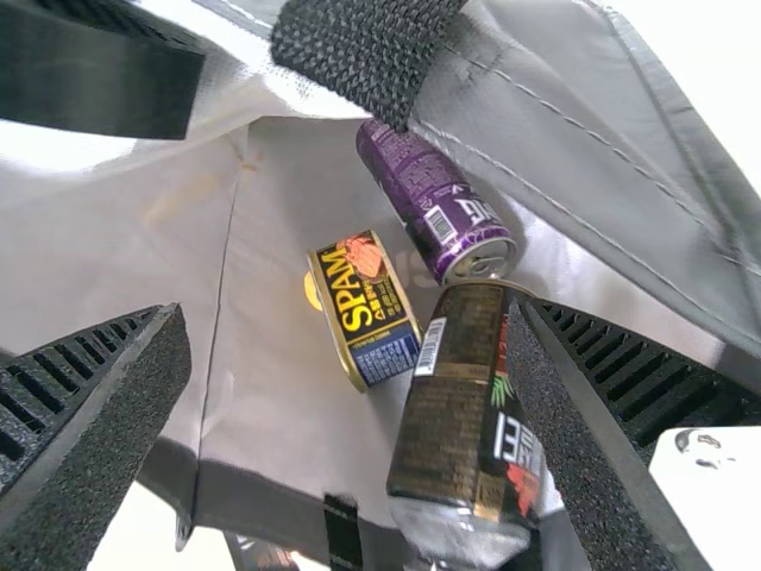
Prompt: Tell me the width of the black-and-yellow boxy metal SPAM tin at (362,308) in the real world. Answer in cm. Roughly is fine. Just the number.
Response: 5

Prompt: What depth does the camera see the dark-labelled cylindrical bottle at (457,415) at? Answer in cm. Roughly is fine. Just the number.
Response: 22

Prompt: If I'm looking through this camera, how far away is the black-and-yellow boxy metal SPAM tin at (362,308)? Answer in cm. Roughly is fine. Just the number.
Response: 28

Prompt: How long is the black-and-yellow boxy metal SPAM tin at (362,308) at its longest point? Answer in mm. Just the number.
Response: 95

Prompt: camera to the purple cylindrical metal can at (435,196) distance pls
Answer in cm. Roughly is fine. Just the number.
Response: 30

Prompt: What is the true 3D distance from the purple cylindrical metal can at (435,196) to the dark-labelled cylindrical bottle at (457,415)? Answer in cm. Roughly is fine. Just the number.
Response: 14

